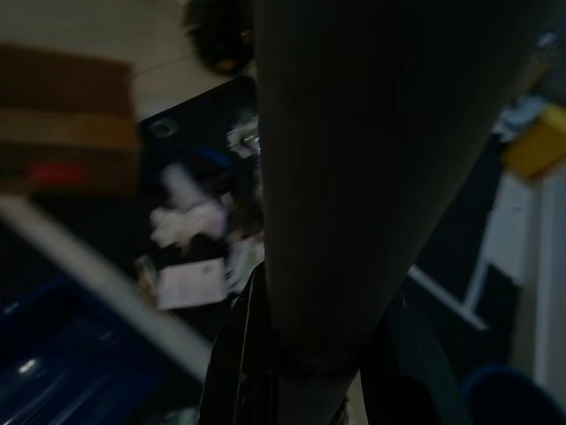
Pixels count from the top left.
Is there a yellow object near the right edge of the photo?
Yes, there is.
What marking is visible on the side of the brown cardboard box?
The box bears a red patch on its side.
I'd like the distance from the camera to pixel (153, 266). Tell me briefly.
Depth: 86.9 centimeters.
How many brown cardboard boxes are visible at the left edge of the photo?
One box
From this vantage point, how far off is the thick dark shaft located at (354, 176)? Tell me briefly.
Estimated at 5.0 centimeters.
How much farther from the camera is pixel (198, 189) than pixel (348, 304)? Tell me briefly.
Around 91.0 centimeters deeper.
